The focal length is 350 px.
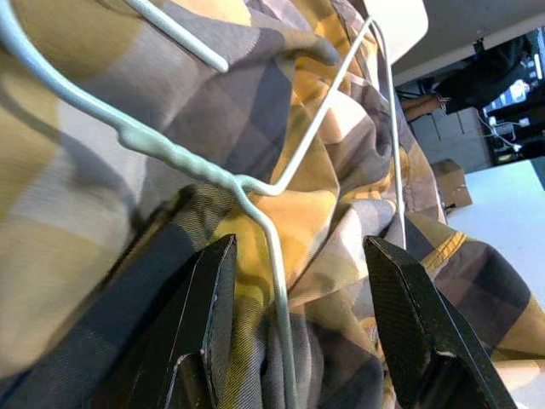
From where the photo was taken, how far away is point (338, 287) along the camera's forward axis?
12.9cm

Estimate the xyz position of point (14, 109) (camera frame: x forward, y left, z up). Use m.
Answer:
(0.070, 0.052, 0.018)

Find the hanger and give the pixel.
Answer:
(274, 256)

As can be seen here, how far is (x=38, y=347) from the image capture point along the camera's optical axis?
3.03 inches

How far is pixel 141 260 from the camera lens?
0.286 feet

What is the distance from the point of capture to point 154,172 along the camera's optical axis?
0.099 m

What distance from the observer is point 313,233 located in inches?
5.18

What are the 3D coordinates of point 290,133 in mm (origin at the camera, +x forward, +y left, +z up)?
(140, -8, 26)

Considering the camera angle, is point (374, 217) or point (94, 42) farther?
point (374, 217)

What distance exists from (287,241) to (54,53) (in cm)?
8.7

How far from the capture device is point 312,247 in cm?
12.9

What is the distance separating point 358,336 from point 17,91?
12.4 cm

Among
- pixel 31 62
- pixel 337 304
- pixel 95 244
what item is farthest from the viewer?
pixel 337 304

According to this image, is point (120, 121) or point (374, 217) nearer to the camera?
point (120, 121)

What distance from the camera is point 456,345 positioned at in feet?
0.224

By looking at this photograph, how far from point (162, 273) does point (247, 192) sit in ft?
0.125

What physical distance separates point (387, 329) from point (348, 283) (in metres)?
0.044

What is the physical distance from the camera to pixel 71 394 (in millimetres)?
73
